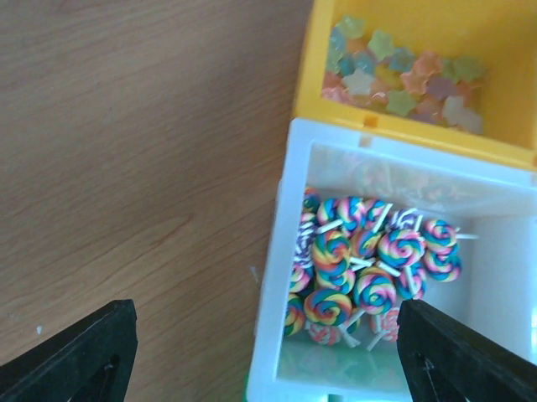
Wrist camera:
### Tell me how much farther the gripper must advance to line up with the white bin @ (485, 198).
The white bin @ (485, 198) lies ahead of the gripper tips, along the gripper axis, by 9.7 centimeters.

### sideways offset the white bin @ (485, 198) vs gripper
Seen from the wrist camera, the white bin @ (485, 198) is offset from the fingertips by 12.4 centimeters to the right.

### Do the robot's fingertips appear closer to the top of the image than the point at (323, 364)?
Yep.

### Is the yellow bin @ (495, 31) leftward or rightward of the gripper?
For alignment with the yellow bin @ (495, 31), the direction of travel is right.

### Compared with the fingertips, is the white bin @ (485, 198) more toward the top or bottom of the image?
The white bin @ (485, 198) is nearer the top of the image than the fingertips.

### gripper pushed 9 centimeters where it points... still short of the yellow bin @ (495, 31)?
yep

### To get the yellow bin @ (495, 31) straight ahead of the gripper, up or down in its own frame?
For pointing at the yellow bin @ (495, 31), the required vertical shift in the gripper frame is up.

